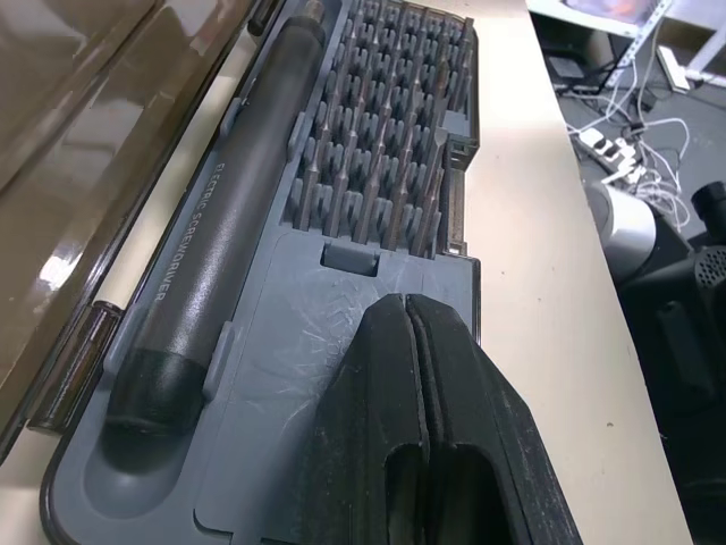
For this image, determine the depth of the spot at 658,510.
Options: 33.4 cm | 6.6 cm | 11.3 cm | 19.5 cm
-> 11.3 cm
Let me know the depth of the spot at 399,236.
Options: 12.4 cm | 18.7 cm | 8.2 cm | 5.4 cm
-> 12.4 cm
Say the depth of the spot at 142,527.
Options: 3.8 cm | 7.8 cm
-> 7.8 cm
